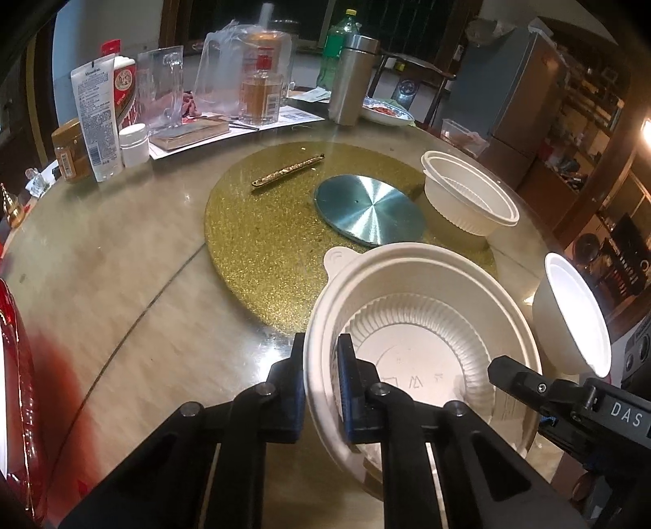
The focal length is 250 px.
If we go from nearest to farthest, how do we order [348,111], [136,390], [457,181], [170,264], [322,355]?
[322,355] → [136,390] → [170,264] → [457,181] → [348,111]

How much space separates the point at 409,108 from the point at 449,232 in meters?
1.30

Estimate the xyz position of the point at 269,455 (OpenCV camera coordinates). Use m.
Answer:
(-0.033, 0.110, 0.122)

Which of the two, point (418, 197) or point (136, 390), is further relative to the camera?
point (418, 197)

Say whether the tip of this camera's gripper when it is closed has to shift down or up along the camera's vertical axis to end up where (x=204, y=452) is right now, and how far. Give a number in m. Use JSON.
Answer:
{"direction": "down", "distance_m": 0.019}

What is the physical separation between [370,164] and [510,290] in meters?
0.26

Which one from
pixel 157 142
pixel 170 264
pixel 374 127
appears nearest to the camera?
pixel 170 264

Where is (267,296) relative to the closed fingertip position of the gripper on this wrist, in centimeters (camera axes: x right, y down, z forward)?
(-3.7, -2.0, 3.7)

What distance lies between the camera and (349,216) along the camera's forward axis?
231 millimetres

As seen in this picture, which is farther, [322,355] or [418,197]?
[418,197]

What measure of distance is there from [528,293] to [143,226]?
19.05 inches

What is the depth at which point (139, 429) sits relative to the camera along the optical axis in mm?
107

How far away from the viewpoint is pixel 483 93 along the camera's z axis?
95.3cm

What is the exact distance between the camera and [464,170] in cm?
29.8

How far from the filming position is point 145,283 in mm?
171

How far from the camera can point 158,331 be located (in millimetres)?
152

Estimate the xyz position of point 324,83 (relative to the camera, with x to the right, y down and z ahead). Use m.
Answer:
(0.004, -0.589, 0.606)

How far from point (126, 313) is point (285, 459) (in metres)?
0.16

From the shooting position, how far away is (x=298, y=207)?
0.23m

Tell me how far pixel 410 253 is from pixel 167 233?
0.21 m

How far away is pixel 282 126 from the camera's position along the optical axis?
1.160 feet

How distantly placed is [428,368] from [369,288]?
64mm

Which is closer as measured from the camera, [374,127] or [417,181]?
[417,181]

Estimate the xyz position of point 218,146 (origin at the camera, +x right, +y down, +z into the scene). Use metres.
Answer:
(-0.156, -0.192, 0.316)

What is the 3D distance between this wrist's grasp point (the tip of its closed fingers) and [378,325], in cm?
3.7

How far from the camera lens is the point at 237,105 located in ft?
1.06

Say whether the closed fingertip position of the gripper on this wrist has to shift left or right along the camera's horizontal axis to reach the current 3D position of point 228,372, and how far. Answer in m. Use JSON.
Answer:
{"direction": "left", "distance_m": 0.062}
